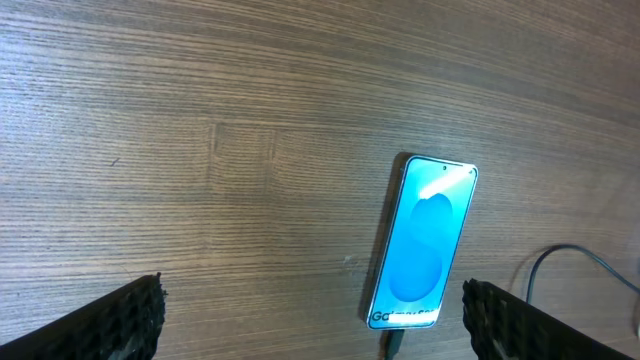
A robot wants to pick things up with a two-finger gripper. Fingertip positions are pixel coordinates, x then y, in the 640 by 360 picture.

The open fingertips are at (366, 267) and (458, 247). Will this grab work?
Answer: Yes

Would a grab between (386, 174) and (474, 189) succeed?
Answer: No

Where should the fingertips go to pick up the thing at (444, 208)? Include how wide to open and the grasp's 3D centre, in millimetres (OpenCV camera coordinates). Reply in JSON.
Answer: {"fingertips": [[371, 243], [459, 247]], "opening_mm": 90, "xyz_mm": [81, 53, 267]}

